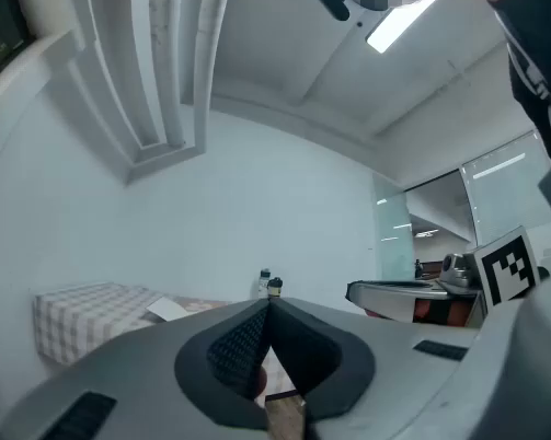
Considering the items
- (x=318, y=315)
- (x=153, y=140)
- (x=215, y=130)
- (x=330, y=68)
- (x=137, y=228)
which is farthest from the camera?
(x=330, y=68)

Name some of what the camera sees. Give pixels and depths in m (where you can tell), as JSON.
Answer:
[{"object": "table", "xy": [87, 323]}, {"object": "notebook", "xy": [169, 309], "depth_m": 0.664}]

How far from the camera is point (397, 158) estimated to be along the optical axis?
90.26 inches

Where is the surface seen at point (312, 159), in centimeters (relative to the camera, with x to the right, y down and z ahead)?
(40.1, -65.1, 167.8)

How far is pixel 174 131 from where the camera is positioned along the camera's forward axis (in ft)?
3.30

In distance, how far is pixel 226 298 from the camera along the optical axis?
1.08 m

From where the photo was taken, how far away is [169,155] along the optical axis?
1129 mm

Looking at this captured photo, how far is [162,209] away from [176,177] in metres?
0.27

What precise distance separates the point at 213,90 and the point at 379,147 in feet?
9.29

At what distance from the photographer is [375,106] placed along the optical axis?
2.07 meters

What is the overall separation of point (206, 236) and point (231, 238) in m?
0.18

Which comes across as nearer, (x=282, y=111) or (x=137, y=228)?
(x=137, y=228)

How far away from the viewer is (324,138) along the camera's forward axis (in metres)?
2.04

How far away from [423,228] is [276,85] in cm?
370.6

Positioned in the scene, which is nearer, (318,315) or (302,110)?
(318,315)

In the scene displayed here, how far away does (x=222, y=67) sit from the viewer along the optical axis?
1.53m

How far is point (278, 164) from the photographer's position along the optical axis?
4.892 feet

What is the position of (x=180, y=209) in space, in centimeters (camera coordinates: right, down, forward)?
(-68.9, -7.1, 109.1)
